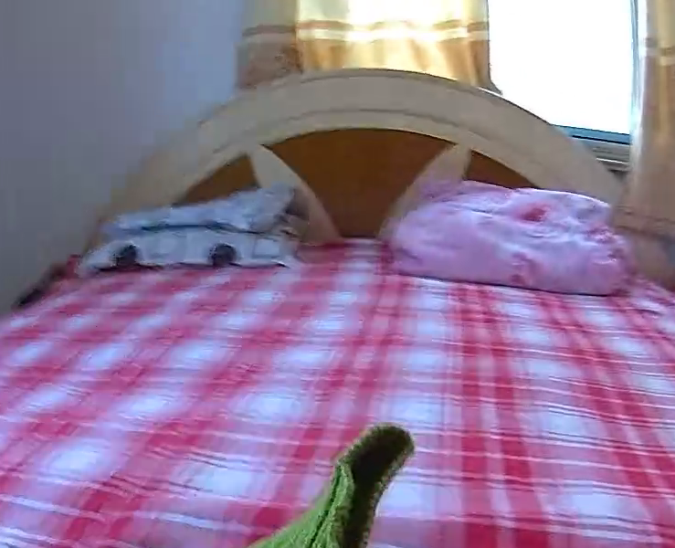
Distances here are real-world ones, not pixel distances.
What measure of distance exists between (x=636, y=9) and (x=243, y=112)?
128.2 cm

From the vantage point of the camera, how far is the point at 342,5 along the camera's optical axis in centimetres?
162.0

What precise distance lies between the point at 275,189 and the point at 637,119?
1.113 metres

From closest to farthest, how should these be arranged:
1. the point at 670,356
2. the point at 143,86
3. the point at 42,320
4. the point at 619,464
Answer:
1. the point at 619,464
2. the point at 670,356
3. the point at 42,320
4. the point at 143,86

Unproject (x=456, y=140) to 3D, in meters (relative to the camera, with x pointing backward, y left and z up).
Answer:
(-1.601, -0.338, 0.402)

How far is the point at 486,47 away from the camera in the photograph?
1.579 metres

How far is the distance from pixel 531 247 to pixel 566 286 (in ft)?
0.392

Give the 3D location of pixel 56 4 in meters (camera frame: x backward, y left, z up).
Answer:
(-1.790, 1.026, 1.102)

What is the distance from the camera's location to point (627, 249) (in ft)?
4.009

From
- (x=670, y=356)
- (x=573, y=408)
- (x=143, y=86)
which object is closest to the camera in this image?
(x=573, y=408)

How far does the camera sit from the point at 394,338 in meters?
0.852

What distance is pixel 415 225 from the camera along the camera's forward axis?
1391mm

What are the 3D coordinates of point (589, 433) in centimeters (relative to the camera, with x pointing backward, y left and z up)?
(-55.4, -27.7, -16.1)

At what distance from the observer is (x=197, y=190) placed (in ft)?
5.852

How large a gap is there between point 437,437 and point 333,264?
88.2 centimetres

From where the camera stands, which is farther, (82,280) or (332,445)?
(82,280)

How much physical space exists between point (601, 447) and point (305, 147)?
1.347 meters

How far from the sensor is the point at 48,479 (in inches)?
18.31

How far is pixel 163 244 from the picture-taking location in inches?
57.52

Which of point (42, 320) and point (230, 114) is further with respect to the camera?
point (230, 114)

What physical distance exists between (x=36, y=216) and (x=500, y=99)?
165.0 cm

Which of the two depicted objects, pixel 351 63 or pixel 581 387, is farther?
pixel 351 63

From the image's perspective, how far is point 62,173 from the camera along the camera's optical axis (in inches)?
74.47
